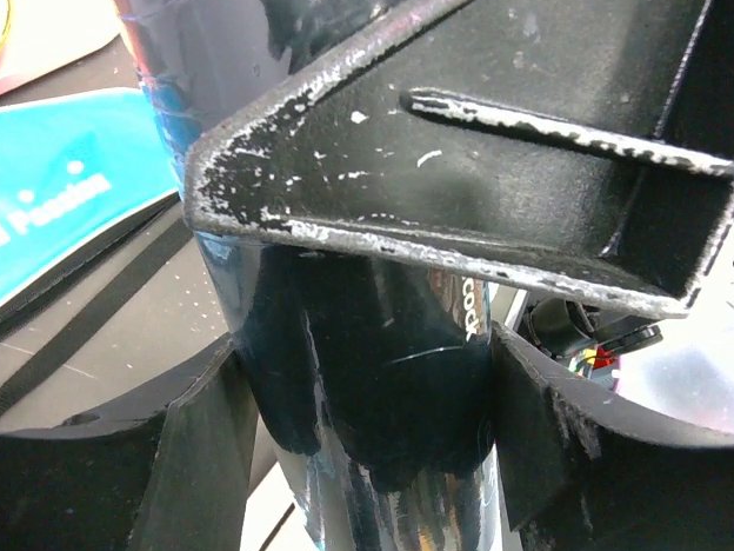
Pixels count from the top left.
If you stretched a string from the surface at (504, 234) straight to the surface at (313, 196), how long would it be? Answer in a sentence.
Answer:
From the surface at (504, 234) to the surface at (313, 196) it is 3.1 centimeters.
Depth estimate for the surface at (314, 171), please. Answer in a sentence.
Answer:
The picture puts the surface at (314, 171) at a depth of 6.7 centimeters.
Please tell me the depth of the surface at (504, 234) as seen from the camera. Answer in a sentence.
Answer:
Along the camera's viewing axis, the surface at (504, 234) is 7.4 centimeters out.
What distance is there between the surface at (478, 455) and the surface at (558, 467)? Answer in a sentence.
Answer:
The surface at (478, 455) and the surface at (558, 467) sit about 5.2 centimeters from each other.
